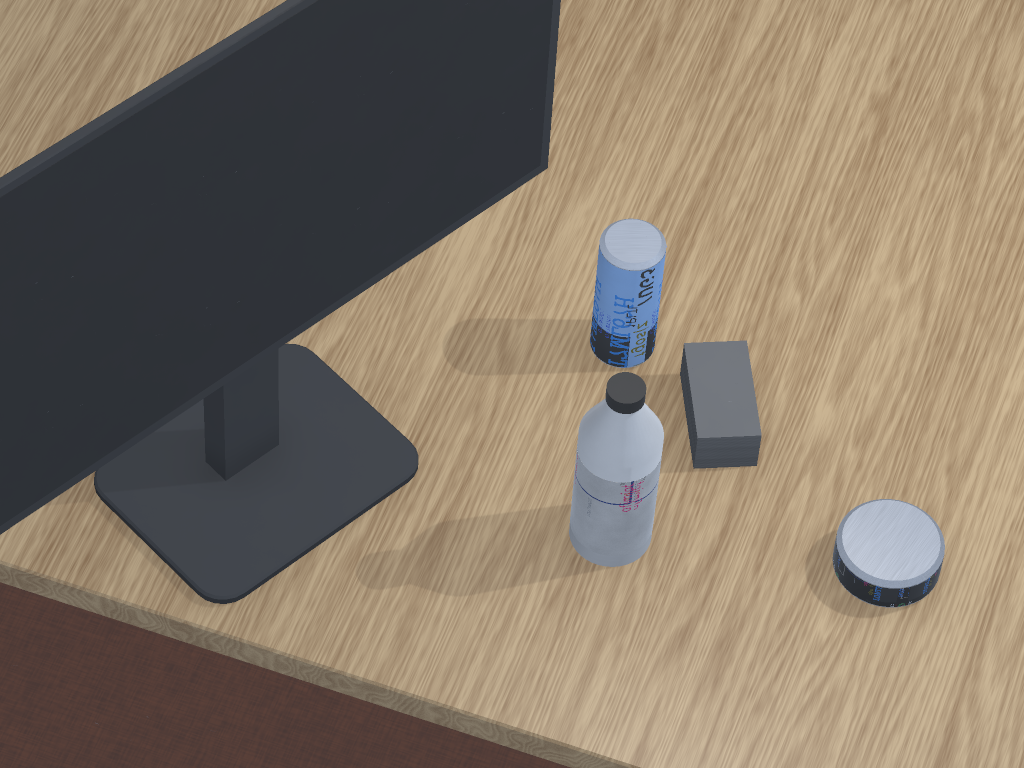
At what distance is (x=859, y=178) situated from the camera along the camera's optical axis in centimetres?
329.4

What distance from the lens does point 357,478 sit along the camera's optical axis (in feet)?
10.06

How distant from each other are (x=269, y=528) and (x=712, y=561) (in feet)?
1.14

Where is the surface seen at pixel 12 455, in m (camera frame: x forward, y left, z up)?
(2.790, 0.359, -0.051)

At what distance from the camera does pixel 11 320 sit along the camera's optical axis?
2677 mm

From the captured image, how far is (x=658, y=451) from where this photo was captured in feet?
9.66

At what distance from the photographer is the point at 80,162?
2.61 metres

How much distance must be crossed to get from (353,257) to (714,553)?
374mm

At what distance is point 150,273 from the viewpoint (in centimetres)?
276.6

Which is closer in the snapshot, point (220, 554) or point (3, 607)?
point (220, 554)

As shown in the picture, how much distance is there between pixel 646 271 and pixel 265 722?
1006mm

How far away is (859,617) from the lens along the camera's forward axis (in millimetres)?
3020

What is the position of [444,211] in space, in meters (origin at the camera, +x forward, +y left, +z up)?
(3.013, 0.052, 0.134)

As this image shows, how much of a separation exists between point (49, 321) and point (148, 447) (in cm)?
37.8

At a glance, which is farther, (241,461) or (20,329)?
(241,461)

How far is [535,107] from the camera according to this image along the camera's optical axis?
3.01 meters

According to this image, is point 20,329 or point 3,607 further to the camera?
point 3,607
